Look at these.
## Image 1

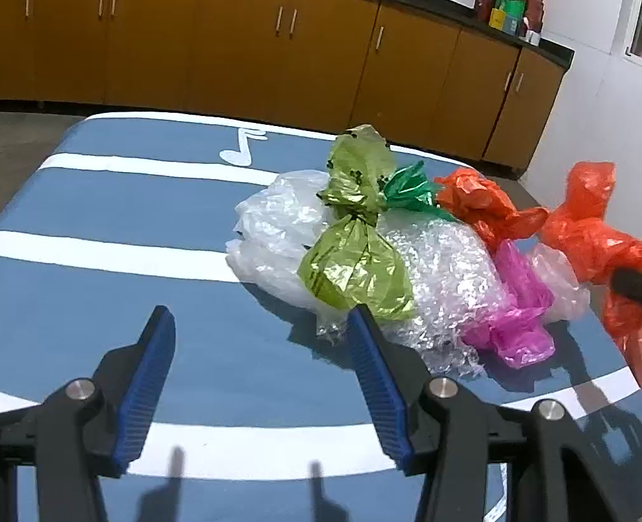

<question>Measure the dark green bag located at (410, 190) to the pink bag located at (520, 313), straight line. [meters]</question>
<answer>Somewhere around 0.112 m.</answer>
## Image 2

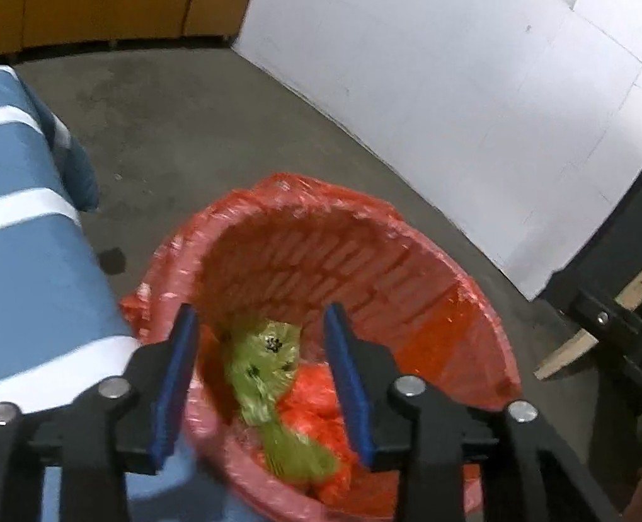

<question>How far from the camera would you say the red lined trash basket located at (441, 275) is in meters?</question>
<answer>Its depth is about 0.359 m.</answer>
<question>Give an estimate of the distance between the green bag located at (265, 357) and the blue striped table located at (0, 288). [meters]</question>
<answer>Best guess: 0.258 m.</answer>
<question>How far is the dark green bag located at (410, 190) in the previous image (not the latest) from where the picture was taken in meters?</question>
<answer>About 0.259 m.</answer>
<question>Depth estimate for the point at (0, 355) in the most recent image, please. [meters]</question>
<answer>Approximately 0.141 m.</answer>
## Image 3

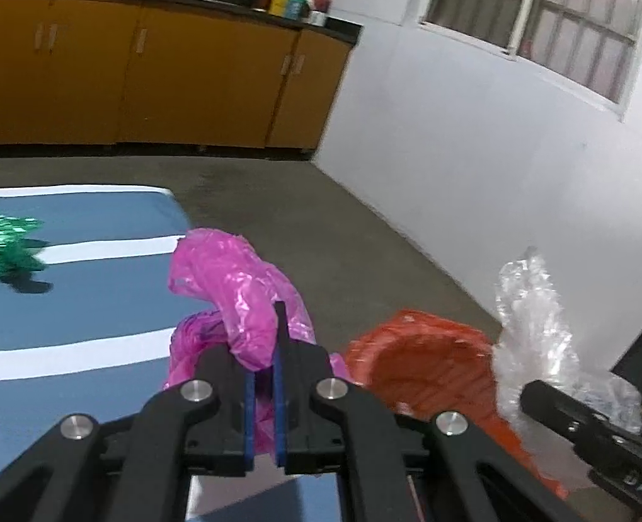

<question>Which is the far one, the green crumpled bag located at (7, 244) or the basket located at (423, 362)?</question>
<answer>The basket.</answer>
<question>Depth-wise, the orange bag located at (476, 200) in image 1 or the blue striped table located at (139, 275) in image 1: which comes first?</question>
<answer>The blue striped table is in front.</answer>
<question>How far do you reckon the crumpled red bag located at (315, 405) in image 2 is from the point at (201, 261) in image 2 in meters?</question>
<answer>About 0.225 m apart.</answer>
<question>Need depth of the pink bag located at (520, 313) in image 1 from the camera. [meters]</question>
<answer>Estimated at 0.225 m.</answer>
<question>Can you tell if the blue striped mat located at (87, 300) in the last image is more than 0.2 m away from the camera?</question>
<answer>Yep.</answer>
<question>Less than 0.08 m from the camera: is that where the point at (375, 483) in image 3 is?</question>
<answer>Yep.</answer>
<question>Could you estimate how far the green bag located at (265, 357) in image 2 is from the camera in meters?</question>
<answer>It's roughly 0.375 m from the lens.</answer>
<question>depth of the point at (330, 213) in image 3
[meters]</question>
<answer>1.807 m.</answer>
